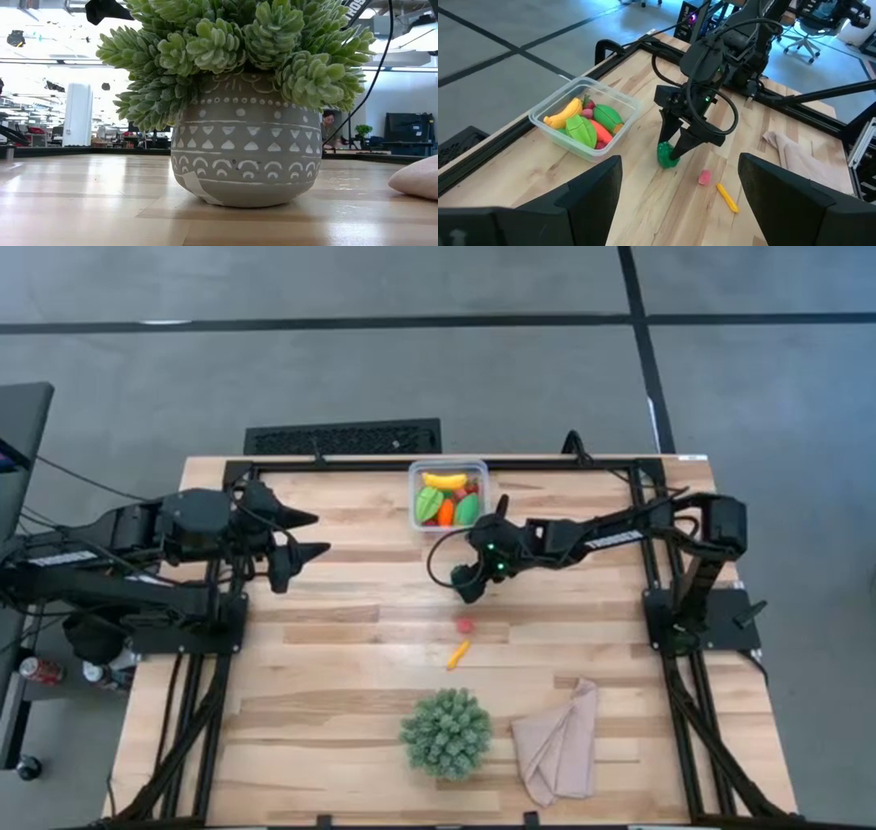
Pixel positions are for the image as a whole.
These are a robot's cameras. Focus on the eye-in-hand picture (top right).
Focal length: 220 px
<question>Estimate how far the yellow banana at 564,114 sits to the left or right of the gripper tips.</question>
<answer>left: 20.9 centimeters</answer>
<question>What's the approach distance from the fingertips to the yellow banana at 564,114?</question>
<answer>34.6 centimeters</answer>
